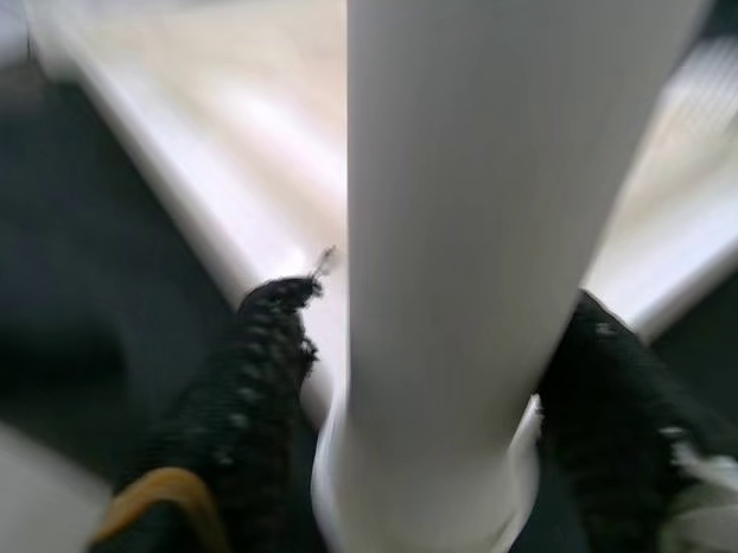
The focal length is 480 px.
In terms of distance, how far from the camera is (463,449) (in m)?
0.079

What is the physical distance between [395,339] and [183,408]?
2.9 centimetres

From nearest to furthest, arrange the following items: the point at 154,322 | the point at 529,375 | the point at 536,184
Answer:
1. the point at 536,184
2. the point at 529,375
3. the point at 154,322

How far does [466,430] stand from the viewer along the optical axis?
0.076 m

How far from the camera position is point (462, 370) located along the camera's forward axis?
67mm

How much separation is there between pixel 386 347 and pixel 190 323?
14.3 centimetres

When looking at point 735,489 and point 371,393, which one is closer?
point 735,489

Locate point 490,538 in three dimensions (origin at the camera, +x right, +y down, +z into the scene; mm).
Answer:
(26, 55, 102)

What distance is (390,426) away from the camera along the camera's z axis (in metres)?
0.079

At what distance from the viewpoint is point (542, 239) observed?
5.5 cm

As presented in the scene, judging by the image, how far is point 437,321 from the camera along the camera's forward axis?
0.062 m

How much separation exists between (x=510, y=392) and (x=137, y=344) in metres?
0.162

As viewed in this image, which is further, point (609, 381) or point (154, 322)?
point (154, 322)

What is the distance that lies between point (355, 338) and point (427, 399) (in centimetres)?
1.4

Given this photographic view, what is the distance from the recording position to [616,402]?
6.4 cm

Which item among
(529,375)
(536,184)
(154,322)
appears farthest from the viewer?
(154,322)

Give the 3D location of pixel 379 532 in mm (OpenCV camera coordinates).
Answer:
(2, 51, 96)

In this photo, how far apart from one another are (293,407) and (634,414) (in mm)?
46

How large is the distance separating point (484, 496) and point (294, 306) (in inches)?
2.07

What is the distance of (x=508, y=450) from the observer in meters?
0.088

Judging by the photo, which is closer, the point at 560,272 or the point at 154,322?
the point at 560,272

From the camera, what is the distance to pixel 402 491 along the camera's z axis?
8.9cm

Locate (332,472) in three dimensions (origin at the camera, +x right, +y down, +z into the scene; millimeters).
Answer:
(-8, 42, 103)
